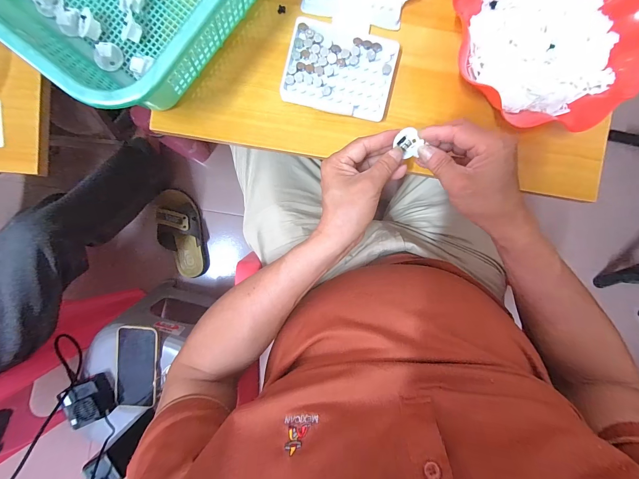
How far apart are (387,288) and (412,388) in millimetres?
114

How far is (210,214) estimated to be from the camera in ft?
2.951

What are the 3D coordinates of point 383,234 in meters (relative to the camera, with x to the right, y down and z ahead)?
(0.095, -0.007, 0.418)

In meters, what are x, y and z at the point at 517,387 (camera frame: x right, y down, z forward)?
(0.160, 0.120, 0.229)

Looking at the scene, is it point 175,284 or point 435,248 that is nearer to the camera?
point 435,248

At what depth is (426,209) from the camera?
46.5 centimetres

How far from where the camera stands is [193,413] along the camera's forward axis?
0.886 ft

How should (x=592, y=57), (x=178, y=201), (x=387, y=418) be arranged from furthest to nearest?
(x=178, y=201) > (x=592, y=57) > (x=387, y=418)

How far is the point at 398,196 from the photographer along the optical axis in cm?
51.9

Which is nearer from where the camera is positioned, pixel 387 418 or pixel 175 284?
pixel 387 418

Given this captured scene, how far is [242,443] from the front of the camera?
222mm

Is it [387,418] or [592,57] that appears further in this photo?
[592,57]

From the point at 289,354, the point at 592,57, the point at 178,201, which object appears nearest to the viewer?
the point at 289,354

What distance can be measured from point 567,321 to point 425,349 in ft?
0.547

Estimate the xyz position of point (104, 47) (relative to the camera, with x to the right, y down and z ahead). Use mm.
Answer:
(-261, -233, 343)

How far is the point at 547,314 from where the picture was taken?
1.014ft

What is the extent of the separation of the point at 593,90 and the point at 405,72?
22.1cm

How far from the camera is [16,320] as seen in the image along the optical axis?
0.480 m

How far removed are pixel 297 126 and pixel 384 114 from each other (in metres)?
0.114

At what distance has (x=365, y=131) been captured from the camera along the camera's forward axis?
0.372 meters

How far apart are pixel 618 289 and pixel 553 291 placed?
1.197m

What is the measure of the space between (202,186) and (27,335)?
0.519m

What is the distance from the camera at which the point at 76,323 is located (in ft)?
1.976
